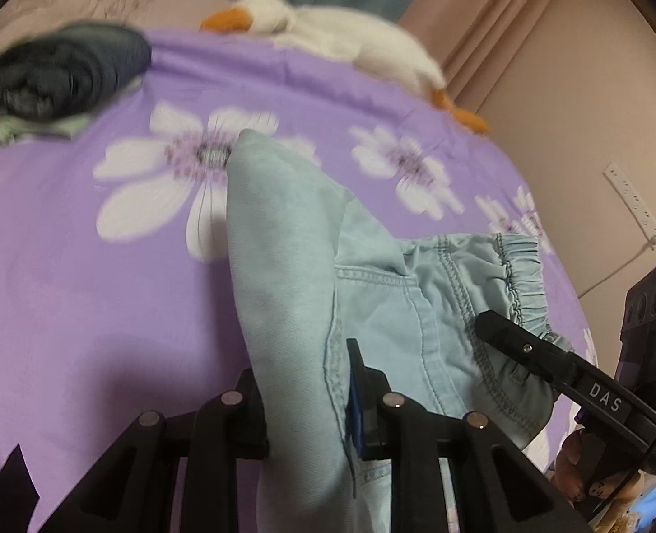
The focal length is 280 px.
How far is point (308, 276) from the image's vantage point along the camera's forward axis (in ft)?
0.307

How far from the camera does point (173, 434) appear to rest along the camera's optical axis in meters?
0.060

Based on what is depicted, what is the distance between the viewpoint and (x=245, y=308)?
92 mm

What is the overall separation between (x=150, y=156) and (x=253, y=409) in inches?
9.59

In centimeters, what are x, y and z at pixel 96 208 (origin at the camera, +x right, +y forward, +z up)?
(-17.4, 15.3, 4.6)

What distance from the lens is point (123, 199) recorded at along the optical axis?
169mm

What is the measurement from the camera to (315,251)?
0.100m

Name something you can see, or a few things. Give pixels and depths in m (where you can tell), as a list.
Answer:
- pants [281,270]: 0.092 m
- bedspread [68,275]

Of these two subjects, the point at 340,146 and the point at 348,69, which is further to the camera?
the point at 348,69

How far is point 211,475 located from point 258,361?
42mm

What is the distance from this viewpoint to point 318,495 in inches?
2.28

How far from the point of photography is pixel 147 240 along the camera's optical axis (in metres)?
0.161

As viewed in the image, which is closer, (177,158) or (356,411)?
(356,411)

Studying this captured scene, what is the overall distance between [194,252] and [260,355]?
121 mm

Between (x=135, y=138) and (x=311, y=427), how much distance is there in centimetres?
29.7

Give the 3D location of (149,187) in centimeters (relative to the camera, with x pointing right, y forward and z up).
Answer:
(-14.5, 18.6, 6.6)

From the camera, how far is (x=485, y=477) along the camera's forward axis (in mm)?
41

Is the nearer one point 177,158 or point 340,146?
point 177,158
